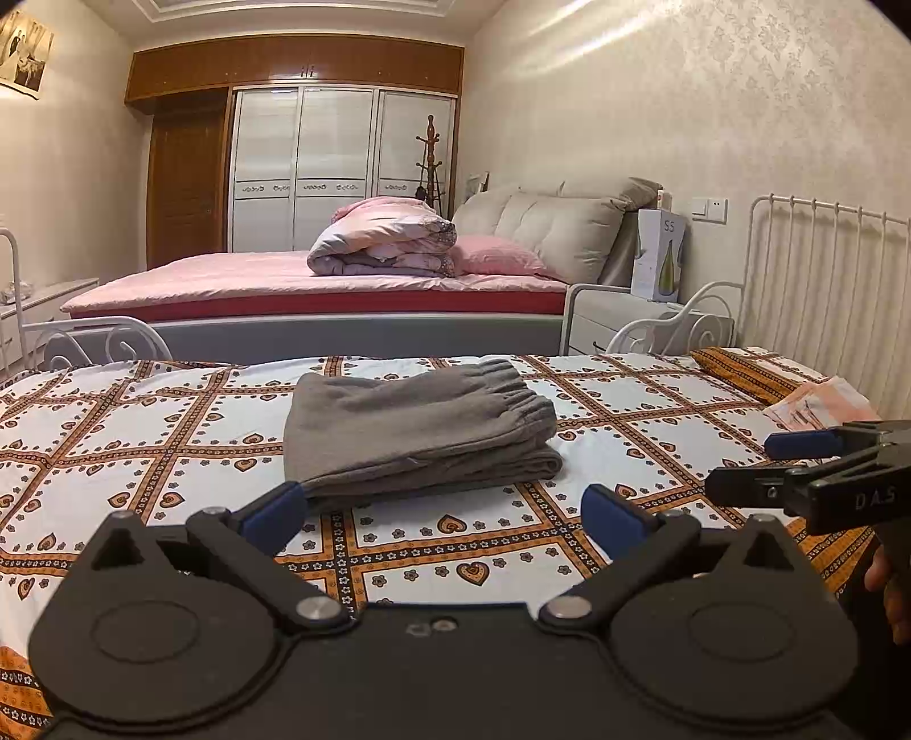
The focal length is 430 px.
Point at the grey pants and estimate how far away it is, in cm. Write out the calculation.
Location: (419, 424)
Edge pixels: (282, 447), (555, 411)
Apparent size = √((555 − 282)² + (447 − 411)²) = 275 px
True size ≈ 30.1 cm
Distance = focal length × true size ÷ apparent size = 430 × 30.1 ÷ 275 = 47.1 cm
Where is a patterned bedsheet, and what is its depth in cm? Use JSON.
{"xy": [171, 456], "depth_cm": 42.2}
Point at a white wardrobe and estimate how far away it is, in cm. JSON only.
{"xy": [342, 165], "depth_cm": 355.3}
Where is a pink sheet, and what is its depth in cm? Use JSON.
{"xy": [285, 279], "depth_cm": 137.5}
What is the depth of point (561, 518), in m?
0.393
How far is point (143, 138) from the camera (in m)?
3.060
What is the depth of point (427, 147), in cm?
361.5
